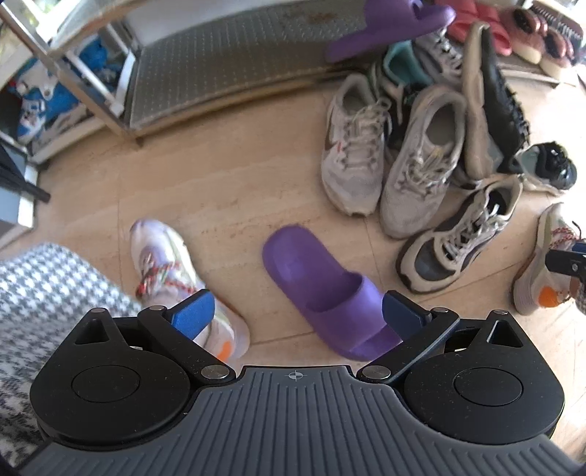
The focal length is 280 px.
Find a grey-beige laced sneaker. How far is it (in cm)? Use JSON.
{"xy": [416, 187], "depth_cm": 37.5}
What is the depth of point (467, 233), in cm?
34.7
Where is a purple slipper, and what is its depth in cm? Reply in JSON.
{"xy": [351, 311], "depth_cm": 33.6}
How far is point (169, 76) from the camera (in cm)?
49.1
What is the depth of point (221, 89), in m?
0.47
